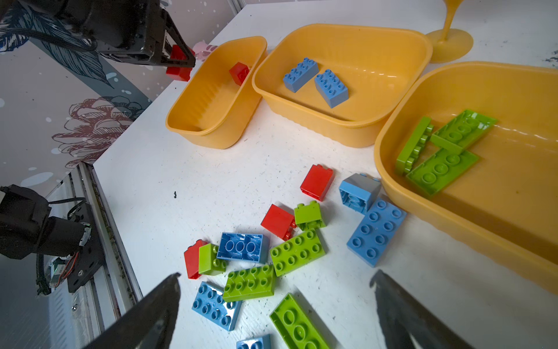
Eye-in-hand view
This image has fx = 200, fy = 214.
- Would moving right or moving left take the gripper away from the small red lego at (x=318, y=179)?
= left
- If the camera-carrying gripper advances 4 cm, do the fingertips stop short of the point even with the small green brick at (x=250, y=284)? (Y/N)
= Y.
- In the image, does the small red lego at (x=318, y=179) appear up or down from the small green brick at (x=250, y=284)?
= up
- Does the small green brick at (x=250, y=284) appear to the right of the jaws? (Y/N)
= N.
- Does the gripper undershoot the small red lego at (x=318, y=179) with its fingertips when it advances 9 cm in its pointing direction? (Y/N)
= Y.
